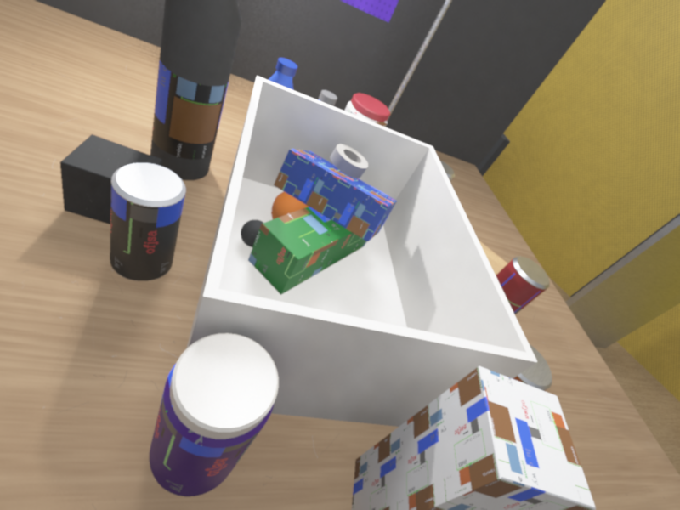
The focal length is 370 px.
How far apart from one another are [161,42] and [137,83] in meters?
0.30

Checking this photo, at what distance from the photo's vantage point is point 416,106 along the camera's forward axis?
3.338 feet

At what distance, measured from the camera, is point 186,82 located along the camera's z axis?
472mm

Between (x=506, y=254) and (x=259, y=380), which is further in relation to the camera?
(x=506, y=254)

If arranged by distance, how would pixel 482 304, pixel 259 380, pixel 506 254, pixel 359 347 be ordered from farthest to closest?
pixel 506 254 > pixel 482 304 > pixel 359 347 > pixel 259 380

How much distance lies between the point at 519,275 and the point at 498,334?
0.690ft

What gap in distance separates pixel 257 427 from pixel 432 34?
0.83 metres

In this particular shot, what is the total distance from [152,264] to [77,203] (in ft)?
0.43

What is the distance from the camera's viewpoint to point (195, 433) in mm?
230

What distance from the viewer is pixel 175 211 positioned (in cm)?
37.8

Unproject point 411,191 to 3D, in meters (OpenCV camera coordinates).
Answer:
(0.123, -0.109, 0.640)

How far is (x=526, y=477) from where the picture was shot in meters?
0.21

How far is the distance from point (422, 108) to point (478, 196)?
0.29m

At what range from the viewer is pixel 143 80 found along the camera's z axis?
2.371 feet

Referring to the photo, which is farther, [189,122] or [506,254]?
[506,254]

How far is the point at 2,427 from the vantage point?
0.29 m

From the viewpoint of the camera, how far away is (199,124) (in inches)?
20.35

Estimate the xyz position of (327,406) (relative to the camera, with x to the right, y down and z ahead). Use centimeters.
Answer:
(-1.3, 15.6, 38.4)

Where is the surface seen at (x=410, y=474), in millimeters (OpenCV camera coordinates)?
(54, 169, 288)

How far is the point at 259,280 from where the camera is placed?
497 mm

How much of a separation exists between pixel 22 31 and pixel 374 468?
906mm

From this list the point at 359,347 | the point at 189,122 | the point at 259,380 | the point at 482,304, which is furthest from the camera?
the point at 189,122
